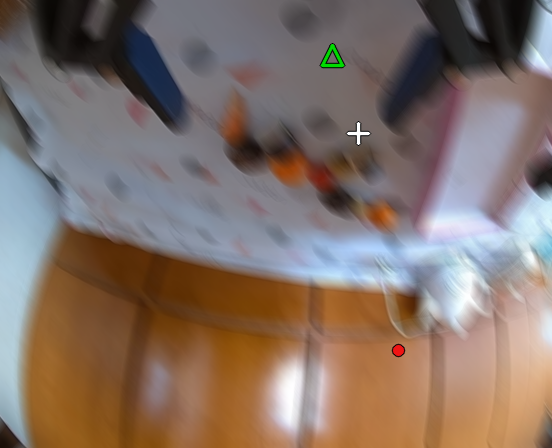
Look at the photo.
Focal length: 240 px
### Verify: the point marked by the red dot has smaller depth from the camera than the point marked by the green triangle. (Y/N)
N

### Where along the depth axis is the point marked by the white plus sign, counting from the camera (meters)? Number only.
0.235

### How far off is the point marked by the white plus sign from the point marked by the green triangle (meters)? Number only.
0.095

